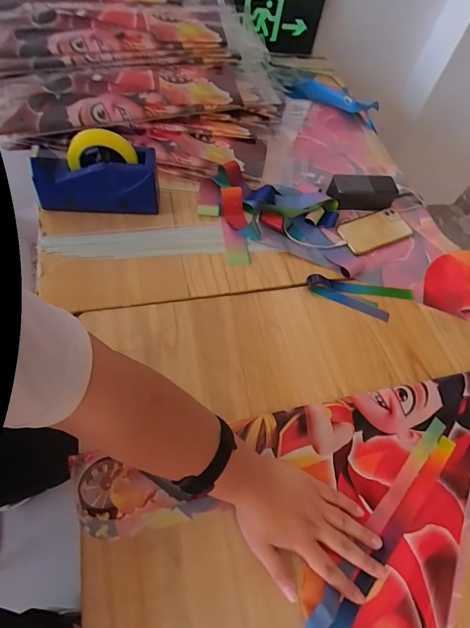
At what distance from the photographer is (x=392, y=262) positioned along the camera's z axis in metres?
0.697

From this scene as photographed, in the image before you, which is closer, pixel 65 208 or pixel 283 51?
pixel 65 208

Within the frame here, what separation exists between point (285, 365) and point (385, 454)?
184 mm

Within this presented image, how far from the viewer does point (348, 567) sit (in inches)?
17.04

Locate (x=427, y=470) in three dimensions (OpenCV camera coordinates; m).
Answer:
(0.266, 0.215, 0.503)

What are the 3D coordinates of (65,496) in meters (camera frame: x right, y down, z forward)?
(-0.396, 0.425, 0.849)

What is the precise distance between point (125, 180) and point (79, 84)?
259 mm

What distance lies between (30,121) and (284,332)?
591mm

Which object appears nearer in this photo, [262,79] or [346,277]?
[346,277]

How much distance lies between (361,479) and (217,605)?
9.08 inches

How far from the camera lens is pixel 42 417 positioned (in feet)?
0.888

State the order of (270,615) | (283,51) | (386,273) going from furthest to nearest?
1. (283,51)
2. (386,273)
3. (270,615)

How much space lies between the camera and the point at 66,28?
70.0 cm

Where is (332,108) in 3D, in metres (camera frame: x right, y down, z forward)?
(0.242, -0.507, 0.902)

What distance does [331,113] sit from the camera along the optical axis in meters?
0.901

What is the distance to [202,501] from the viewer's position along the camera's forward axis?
0.448 m

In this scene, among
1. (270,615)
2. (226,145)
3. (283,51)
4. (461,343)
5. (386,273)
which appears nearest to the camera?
(270,615)

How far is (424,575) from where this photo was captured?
0.434 meters

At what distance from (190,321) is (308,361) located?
0.644ft

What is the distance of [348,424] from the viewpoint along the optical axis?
51.7cm

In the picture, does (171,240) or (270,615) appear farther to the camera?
(171,240)

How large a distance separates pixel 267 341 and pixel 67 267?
0.347 metres

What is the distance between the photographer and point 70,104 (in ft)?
2.220
